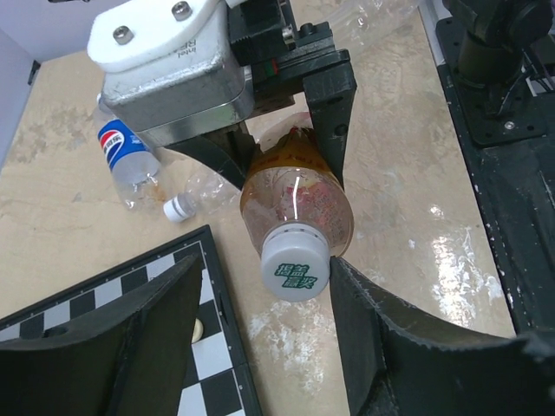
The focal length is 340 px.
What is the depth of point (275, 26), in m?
0.092
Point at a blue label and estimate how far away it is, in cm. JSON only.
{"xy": [118, 140], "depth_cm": 44.2}
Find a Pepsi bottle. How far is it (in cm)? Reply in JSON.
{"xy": [141, 182], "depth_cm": 42.4}
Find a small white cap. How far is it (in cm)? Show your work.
Pixel: (296, 256)
Edges: (295, 223), (295, 301)
Size in pixels = 301 - 223 = 78 px
Actual size ~ 3.4 cm
Distance = focal length * actual size / size in pixels = 340 * 3.4 / 78 = 14.8 cm
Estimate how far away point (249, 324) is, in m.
0.356
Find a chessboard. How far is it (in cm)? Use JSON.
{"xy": [218, 386], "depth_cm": 31.9}
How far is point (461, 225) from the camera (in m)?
0.341
